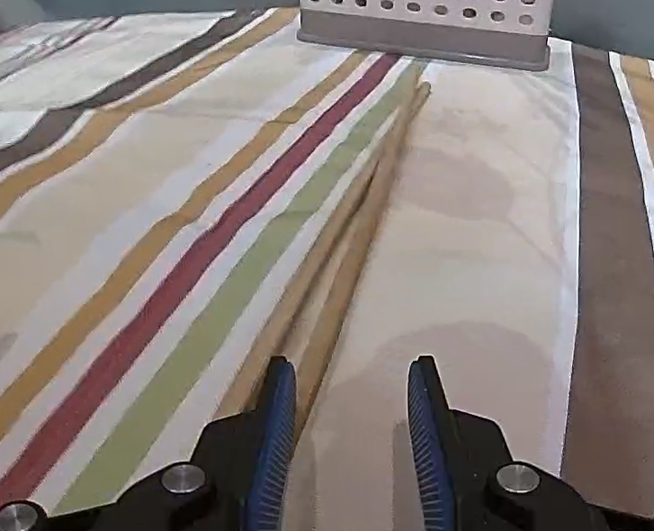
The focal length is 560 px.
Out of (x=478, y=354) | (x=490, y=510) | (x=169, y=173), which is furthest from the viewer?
(x=169, y=173)

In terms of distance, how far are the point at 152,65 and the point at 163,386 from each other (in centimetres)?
28.9

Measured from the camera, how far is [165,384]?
14.7cm

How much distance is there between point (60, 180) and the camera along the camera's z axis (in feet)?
0.778

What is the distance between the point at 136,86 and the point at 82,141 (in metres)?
0.080

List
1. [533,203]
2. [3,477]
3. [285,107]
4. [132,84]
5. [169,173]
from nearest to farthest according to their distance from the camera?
[3,477] < [533,203] < [169,173] < [285,107] < [132,84]

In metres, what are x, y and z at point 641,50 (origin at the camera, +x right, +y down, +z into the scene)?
(0.291, -0.197, 0.427)

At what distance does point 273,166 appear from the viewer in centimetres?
23.9

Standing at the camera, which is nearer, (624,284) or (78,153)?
(624,284)

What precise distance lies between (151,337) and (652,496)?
5.74 inches

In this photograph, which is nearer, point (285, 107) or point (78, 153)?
point (78, 153)

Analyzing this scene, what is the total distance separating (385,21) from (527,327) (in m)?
0.272

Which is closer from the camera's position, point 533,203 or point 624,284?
point 624,284

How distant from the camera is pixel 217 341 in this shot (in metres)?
0.160

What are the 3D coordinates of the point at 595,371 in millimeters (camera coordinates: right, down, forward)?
(76, 31, 143)

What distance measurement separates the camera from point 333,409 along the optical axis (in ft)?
0.460

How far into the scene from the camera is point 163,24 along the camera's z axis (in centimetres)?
44.9

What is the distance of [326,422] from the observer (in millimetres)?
137

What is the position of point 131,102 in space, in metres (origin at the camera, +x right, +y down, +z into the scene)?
(-0.118, -0.096, 0.308)

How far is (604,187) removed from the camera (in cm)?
21.9

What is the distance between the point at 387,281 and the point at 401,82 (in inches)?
7.17

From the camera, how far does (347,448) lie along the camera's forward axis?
0.429 feet

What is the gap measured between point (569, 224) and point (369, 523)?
0.457 feet
